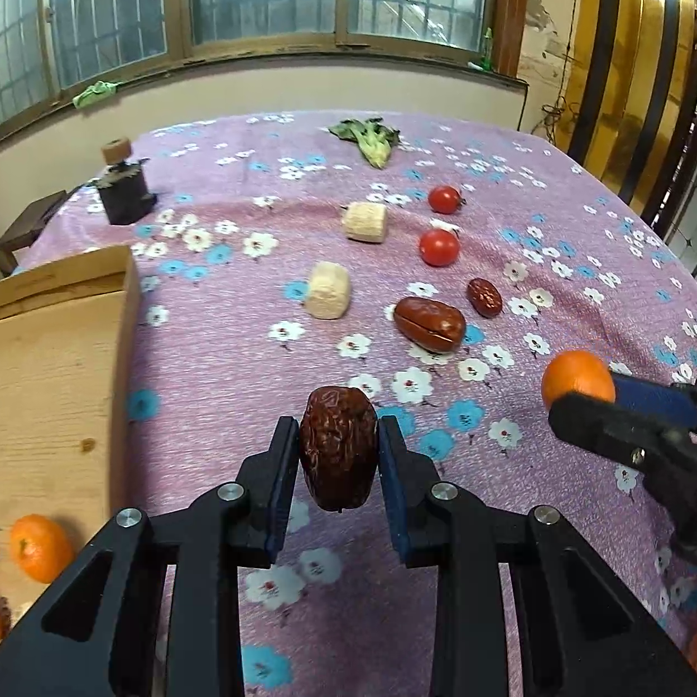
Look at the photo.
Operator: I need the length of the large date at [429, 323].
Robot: Around 4.6 centimeters.
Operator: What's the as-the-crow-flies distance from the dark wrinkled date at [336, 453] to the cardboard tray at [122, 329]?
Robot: Around 15.0 centimeters.
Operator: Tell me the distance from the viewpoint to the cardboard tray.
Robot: Around 17.5 centimeters.
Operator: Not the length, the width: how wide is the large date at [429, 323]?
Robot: Around 2.9 centimeters.
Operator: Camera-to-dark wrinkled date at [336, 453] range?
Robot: Around 10.4 centimeters.
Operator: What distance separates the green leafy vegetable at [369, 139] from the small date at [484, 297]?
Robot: Around 31.1 centimeters.
